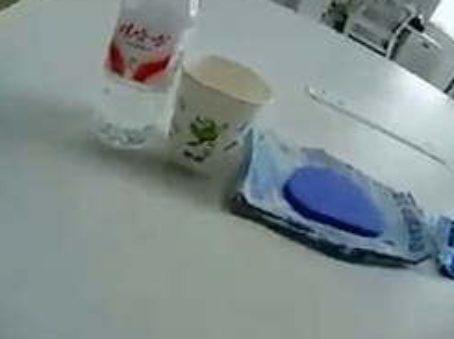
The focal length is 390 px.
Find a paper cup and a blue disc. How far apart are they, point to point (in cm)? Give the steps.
Paper cup: at (225, 93), depth: about 26.1 cm
Blue disc: at (323, 195), depth: about 35.2 cm
Gap in the image plane: about 10.8 cm
Depth gap = 35.2 - 26.1 = 9.1 cm
Total distance = sqrt(gap in the image plane^2 + depth gap^2) = sqrt(10.8^2 + 9.1^2) = 14.1 cm
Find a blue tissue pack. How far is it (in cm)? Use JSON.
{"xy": [278, 163], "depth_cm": 35.8}
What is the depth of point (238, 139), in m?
0.301
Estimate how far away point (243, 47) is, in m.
0.588
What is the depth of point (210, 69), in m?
0.295
